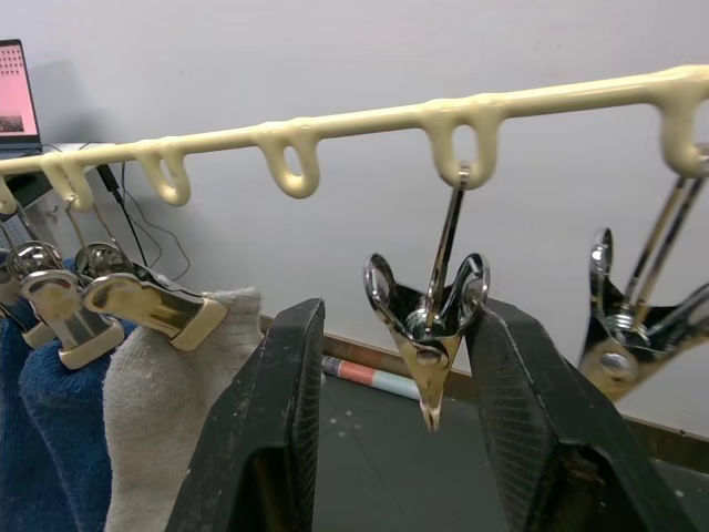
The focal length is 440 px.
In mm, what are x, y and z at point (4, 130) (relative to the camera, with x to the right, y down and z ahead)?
(-809, -306, 985)

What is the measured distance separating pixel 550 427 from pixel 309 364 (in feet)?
0.130

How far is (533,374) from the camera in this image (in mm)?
70

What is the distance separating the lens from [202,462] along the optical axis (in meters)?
0.061

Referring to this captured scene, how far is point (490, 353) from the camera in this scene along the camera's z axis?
86 mm

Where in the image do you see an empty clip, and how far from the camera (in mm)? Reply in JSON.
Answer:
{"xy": [431, 321], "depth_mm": 100}

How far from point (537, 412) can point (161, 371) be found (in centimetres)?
10.8

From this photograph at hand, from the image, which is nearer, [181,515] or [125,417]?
[181,515]

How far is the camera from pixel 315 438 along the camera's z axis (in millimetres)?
79

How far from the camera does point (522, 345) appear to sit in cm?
7.6

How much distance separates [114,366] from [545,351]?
0.116 meters

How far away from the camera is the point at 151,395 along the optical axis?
0.128 m

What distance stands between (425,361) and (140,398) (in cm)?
8.4

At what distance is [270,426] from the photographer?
0.207 ft

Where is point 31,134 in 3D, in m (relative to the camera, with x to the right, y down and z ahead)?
(-0.741, -0.293, 0.975)

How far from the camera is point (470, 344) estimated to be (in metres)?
0.096

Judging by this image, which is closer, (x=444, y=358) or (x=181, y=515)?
(x=181, y=515)
